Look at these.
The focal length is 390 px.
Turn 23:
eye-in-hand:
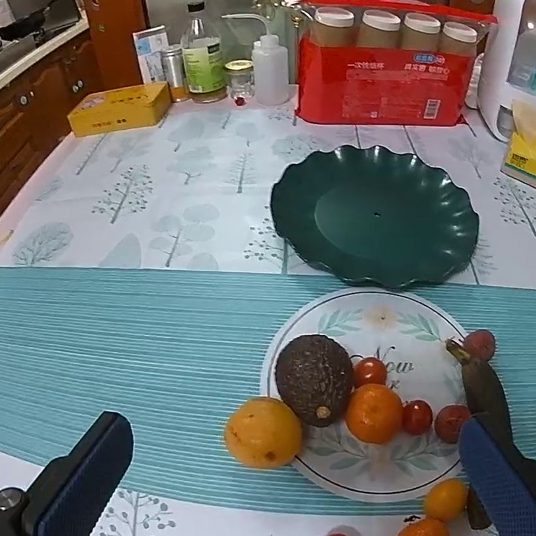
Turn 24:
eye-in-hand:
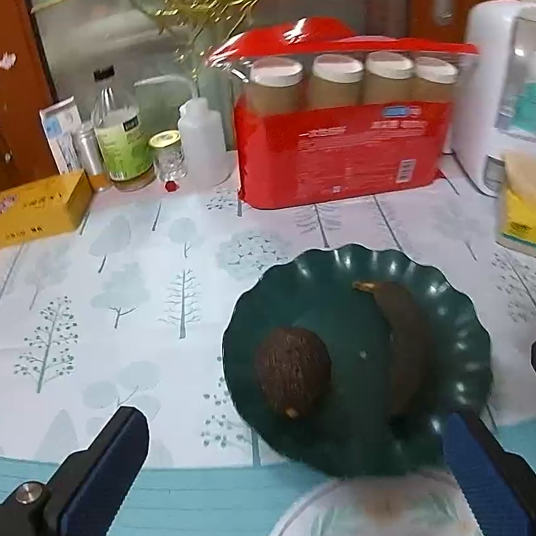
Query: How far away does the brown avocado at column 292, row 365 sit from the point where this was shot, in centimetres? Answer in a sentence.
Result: The brown avocado at column 292, row 365 has a depth from the camera of 28.9 cm.
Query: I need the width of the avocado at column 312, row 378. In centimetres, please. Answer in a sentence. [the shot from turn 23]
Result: Measured across, the avocado at column 312, row 378 comes to 5.8 cm.
